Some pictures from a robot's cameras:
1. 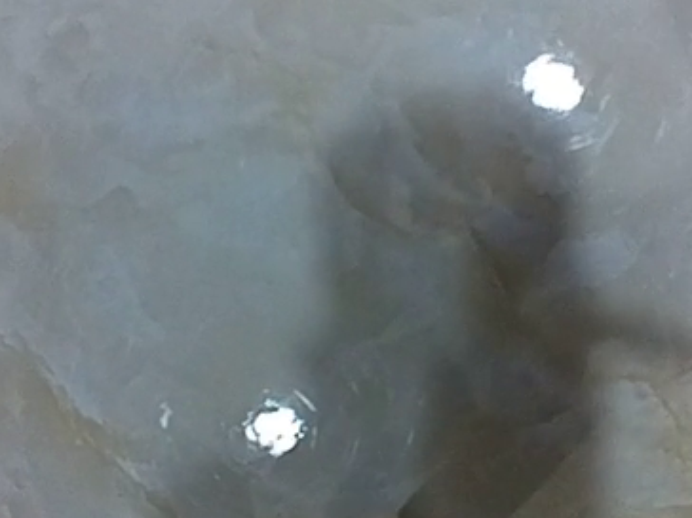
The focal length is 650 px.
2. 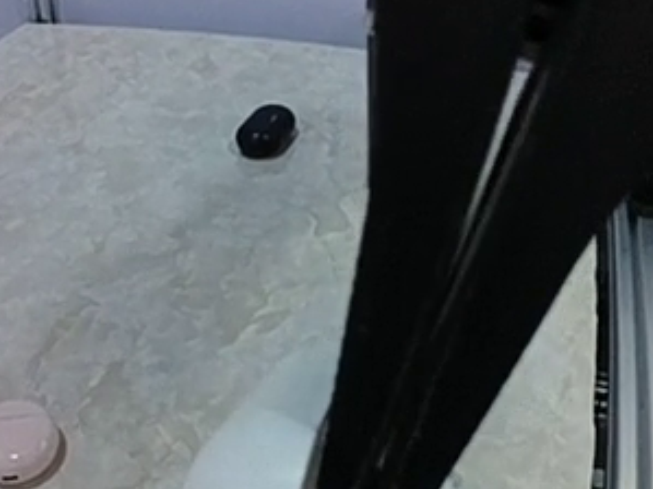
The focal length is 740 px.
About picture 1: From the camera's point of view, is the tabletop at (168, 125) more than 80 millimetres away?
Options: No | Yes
Yes
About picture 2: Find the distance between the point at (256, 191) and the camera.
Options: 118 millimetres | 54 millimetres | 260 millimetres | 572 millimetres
572 millimetres
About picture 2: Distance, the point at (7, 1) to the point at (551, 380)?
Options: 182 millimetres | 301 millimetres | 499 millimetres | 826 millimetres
826 millimetres
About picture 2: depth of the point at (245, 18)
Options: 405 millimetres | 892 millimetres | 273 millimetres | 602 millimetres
892 millimetres
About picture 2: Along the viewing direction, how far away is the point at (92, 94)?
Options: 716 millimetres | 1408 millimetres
716 millimetres
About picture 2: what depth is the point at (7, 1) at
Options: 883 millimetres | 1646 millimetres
883 millimetres
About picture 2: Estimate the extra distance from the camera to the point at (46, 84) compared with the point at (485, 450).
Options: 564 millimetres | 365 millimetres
365 millimetres
